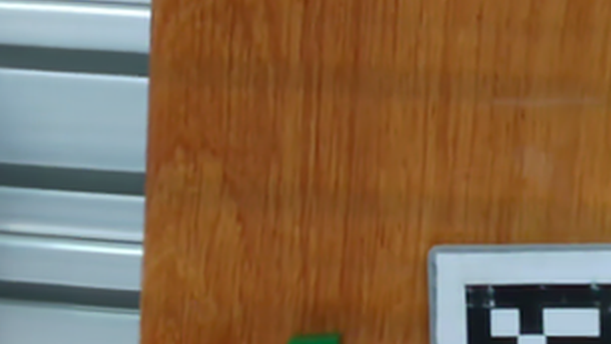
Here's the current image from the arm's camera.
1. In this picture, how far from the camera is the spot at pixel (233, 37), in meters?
0.299 m
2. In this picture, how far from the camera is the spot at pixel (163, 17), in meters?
0.303 m
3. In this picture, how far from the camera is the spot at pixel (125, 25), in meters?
0.307 m
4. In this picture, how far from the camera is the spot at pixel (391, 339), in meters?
0.294 m
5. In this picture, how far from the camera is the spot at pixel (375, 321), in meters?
0.295 m
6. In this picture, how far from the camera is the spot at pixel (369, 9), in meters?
0.289 m
